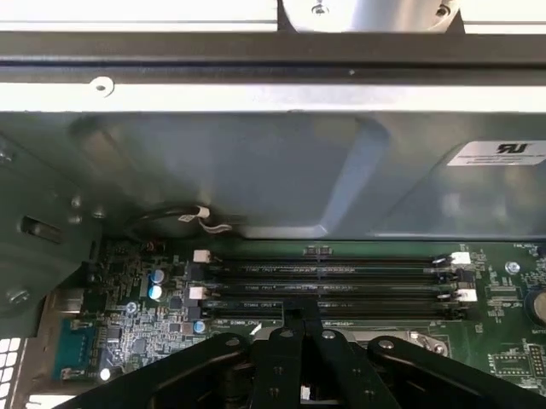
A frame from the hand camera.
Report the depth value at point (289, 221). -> 0.187 m
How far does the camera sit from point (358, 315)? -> 0.194 m
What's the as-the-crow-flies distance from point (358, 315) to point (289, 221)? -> 0.068 m
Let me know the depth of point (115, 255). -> 0.206 m
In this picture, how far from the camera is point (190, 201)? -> 0.155 m
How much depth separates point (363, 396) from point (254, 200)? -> 0.081 m
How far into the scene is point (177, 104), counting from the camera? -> 0.066 m
